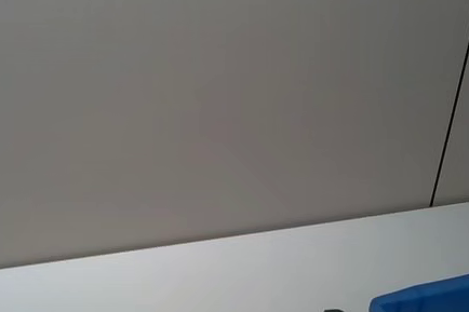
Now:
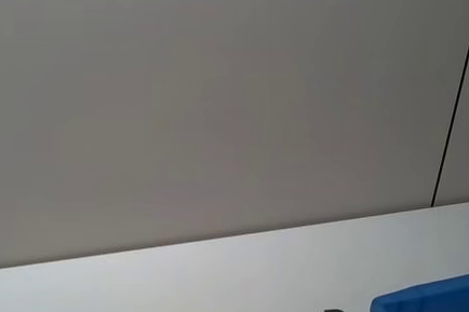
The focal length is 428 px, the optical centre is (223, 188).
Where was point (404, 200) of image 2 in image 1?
[404, 200]
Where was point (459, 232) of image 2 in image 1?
[458, 232]
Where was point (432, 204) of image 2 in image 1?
[431, 204]
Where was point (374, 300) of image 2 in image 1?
[373, 300]
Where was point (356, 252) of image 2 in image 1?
[355, 252]
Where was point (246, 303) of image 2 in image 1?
[246, 304]
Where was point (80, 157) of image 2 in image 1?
[80, 157]
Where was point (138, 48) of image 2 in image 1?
[138, 48]
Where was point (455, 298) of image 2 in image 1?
[454, 298]
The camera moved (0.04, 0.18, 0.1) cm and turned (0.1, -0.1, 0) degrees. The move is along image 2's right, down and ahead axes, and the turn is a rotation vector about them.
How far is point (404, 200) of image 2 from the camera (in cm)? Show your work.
In image 1: (404, 200)
Lens distortion: small
Without the rotation = (404, 200) rotated by (-0.1, 0.1, 0) degrees = (405, 201)
Shift in x = 405 - 404 = 1 px, too small to triangulate
Estimated depth ≈ 63.0 cm
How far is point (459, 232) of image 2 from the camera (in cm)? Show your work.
In image 1: (458, 232)
Lens distortion: small
Without the rotation = (458, 232) rotated by (-0.1, 0.1, 0) degrees = (459, 233)
Shift in y = 233 - 232 = 1 px, too small to triangulate
Estimated depth ≈ 58.0 cm
